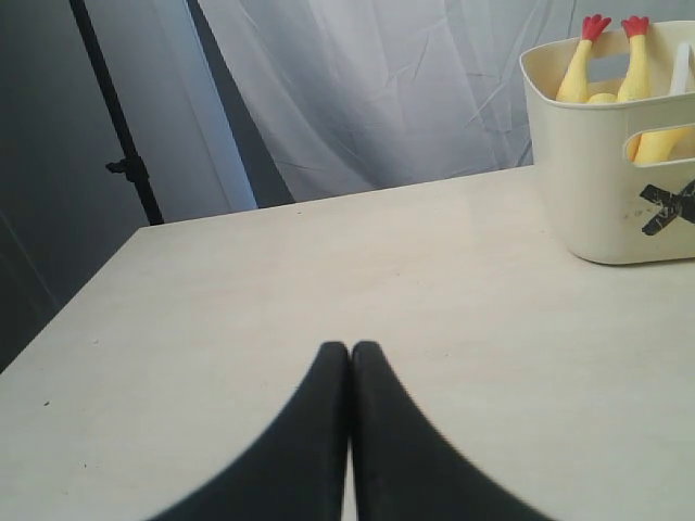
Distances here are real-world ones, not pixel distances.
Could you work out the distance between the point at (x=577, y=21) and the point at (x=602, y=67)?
13.7 cm
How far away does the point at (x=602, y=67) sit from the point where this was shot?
59.3 cm
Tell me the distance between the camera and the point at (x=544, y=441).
32.1 cm
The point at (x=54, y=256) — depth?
134.5 cm
